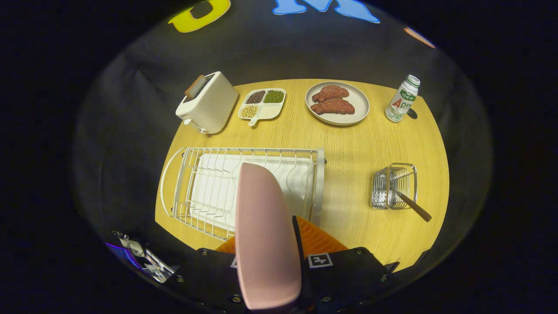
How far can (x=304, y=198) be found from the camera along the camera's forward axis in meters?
0.317

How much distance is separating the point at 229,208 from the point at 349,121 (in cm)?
42.9

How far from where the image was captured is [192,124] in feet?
1.221

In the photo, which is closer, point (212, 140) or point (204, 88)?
point (204, 88)

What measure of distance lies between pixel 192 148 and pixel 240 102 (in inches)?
11.16

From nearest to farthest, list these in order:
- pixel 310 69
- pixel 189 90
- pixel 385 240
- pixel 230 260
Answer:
pixel 230 260 < pixel 385 240 < pixel 189 90 < pixel 310 69

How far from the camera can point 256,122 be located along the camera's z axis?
43.9 cm

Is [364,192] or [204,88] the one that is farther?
[204,88]

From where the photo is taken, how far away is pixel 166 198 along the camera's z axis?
42.6 cm

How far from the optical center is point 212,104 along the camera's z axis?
14.57 inches

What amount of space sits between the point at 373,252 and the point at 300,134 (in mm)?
415

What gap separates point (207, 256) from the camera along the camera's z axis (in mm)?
60

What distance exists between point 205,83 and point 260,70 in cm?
25.1

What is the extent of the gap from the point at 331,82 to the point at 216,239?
68.6 cm

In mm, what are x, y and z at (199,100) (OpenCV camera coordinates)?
(-242, -204, 319)

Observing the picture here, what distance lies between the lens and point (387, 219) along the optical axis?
24.8 centimetres

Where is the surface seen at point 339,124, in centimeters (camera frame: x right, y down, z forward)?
(15.1, -11.8, 35.5)

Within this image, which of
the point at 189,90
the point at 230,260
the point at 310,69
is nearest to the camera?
the point at 230,260

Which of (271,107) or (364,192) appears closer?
(364,192)

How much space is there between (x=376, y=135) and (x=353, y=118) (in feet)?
0.286

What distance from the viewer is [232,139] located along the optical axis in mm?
436

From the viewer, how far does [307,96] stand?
40.7 centimetres

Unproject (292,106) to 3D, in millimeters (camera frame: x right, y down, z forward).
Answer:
(30, -212, 434)
